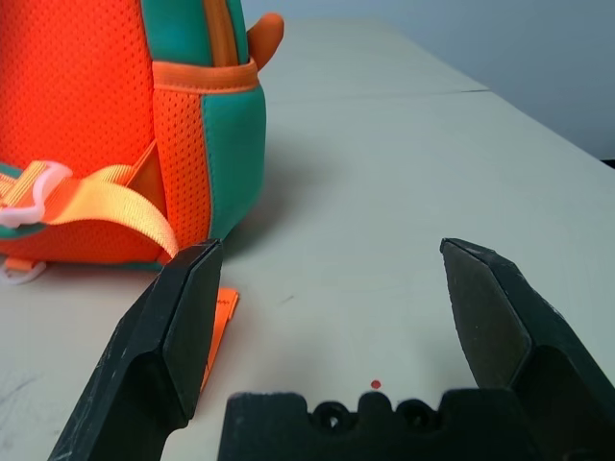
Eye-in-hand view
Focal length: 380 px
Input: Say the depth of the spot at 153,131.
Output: approximately 18.3 cm
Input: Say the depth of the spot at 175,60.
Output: approximately 17.2 cm
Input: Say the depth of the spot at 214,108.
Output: approximately 18.0 cm
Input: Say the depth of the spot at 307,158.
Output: approximately 34.1 cm
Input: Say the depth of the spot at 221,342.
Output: approximately 18.6 cm
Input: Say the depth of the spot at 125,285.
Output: approximately 22.1 cm
